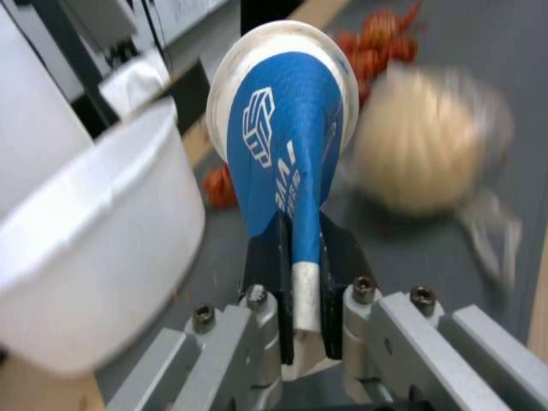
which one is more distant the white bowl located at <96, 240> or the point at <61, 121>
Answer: The point at <61, 121> is the more distant one.
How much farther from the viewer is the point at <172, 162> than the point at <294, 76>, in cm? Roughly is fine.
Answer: It's 10 cm farther away.
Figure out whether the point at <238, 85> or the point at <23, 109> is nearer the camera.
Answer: The point at <238, 85> is nearer the lens.
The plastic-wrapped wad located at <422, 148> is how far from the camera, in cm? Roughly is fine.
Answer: The camera is 16 cm from the plastic-wrapped wad located at <422, 148>.
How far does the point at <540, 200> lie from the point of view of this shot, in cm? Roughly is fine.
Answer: About 16 cm from the camera.
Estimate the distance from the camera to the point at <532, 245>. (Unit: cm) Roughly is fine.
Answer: It's roughly 15 cm from the lens.
